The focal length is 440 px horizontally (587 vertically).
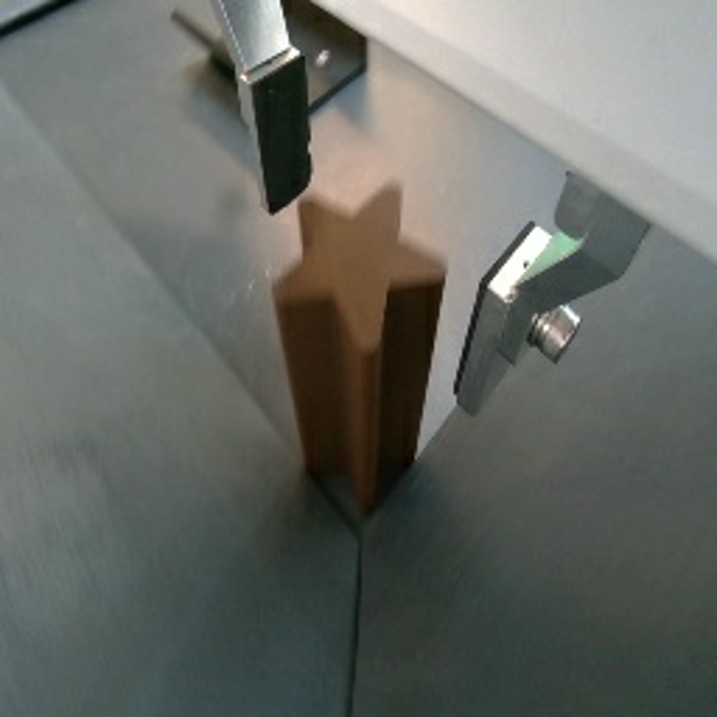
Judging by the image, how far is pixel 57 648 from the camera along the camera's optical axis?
10.3 centimetres

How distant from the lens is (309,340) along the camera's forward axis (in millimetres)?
141

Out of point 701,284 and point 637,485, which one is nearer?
point 637,485

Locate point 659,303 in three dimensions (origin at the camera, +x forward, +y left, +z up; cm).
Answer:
(17.0, -12.2, 1.6)

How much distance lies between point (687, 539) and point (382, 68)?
35.1cm

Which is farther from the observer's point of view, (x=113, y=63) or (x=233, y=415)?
(x=113, y=63)

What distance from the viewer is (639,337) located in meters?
0.16

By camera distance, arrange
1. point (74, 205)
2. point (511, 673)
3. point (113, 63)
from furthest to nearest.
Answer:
point (113, 63)
point (74, 205)
point (511, 673)

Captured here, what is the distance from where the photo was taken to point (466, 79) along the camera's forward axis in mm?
75

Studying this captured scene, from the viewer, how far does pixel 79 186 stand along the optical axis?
29.5 centimetres

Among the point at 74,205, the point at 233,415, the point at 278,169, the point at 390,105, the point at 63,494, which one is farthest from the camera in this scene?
the point at 390,105

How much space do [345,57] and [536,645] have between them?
358mm

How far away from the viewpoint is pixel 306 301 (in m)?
0.13

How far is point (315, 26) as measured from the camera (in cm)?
38.3

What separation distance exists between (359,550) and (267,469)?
0.05 m

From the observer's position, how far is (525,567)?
0.411 ft

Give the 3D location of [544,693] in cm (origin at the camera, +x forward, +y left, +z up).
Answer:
(9.8, -4.4, -5.7)

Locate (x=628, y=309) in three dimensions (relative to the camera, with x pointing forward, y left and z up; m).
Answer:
(0.181, -0.117, 0.015)

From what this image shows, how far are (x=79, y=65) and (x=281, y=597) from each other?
1.379 ft

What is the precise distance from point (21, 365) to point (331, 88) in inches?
10.84

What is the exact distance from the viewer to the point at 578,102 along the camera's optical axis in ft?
0.21

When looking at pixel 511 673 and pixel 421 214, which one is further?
pixel 421 214

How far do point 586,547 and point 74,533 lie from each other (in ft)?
0.47
